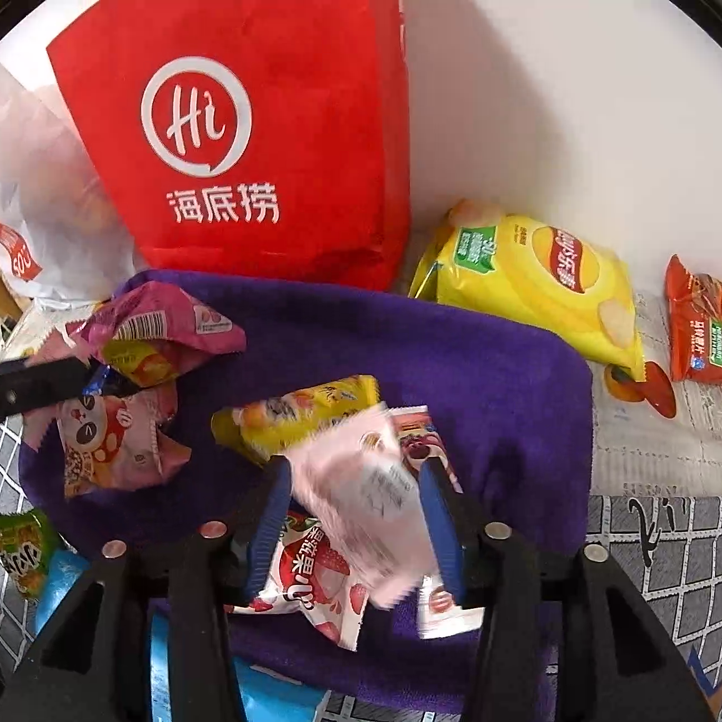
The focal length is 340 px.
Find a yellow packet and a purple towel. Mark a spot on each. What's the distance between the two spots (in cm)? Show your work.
Yellow packet: pixel (257, 430), depth: about 15.4 cm
Purple towel: pixel (507, 392), depth: about 18.8 cm
Difference in the image plane: about 13.6 cm
Depth difference = 18.8 - 15.4 = 3.4 cm
Straight-line distance = sqrt(difference in the image plane^2 + depth difference^2) = sqrt(13.6^2 + 3.4^2) = 14.0 cm
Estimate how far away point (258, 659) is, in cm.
10.1
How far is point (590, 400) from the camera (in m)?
0.170
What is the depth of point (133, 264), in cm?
27.7
